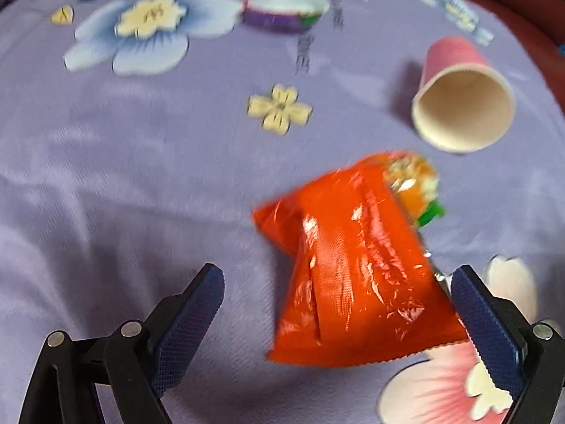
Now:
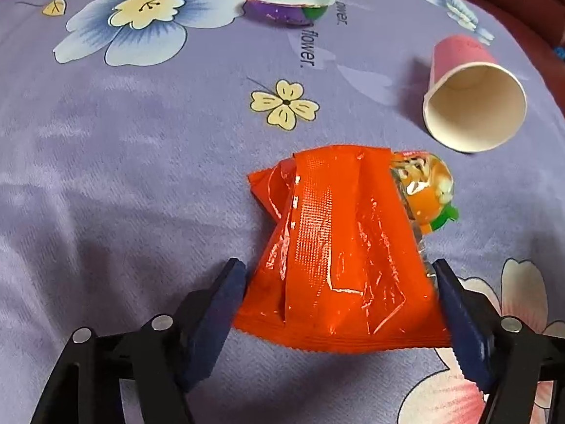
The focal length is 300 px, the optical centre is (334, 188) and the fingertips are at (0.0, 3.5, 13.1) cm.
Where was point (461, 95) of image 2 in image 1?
[451, 97]
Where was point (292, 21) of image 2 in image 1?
[289, 27]
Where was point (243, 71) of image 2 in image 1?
[241, 78]
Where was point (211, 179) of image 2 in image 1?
[210, 179]
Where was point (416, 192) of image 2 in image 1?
[400, 191]
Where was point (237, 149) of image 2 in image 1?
[234, 152]
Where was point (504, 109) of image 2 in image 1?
[494, 110]
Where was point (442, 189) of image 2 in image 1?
[425, 187]
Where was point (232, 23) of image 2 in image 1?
[232, 31]
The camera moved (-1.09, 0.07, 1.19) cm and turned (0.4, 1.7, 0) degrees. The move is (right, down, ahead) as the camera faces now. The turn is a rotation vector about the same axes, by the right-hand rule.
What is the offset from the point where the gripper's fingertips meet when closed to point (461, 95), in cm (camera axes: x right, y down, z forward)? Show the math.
Same point in image 1: (451, 97)
Lens distortion: too large to triangulate
Estimated depth ≈ 18.7 cm
Right of the camera ≈ 8.7 cm
Down from the camera ≈ -6.4 cm
Offset = (right, down, depth) - fingertips = (8.7, -6.4, 18.7) - (0.0, 3.5, 13.1) = (8.7, -9.9, 5.6) cm
Between the fingers? no
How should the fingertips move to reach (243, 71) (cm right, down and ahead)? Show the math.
Same point in image 1: (241, 78)
Lens distortion: large, but it mostly cancels out here
Corrected for the turn = (241, 78) rotated by (-0.4, -1.7, 0) degrees = (231, 79)
Disparity in x = 231 - 243 = -12 px
Pixels from centre = 231 - 334 = -103 px
Depth = (focal length · move right - pixels from centre · move ahead) / disparity = (300 · (-1.09) - (-103) · 1.19) / (-12) = (-327 - (-122.57)) / (-12) = -204.43 / (-12) = 17.0 cm
Right of the camera ≈ -5.7 cm
Down from the camera ≈ -7.3 cm
Offset = (right, down, depth) - fingertips = (-5.7, -7.3, 17.0) - (0.0, 3.5, 13.1) = (-5.7, -10.8, 3.9) cm
Between the fingers? no
